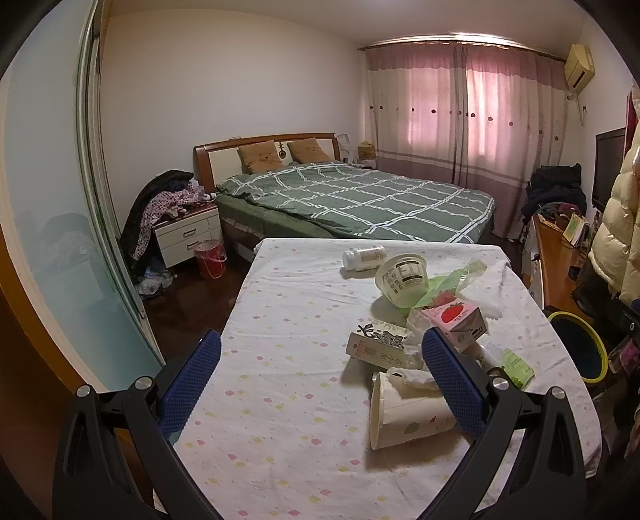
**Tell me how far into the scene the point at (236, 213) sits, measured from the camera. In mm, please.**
1784 mm

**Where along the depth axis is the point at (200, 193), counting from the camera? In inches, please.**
77.4 in

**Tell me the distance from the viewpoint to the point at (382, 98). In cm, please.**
290.7 cm

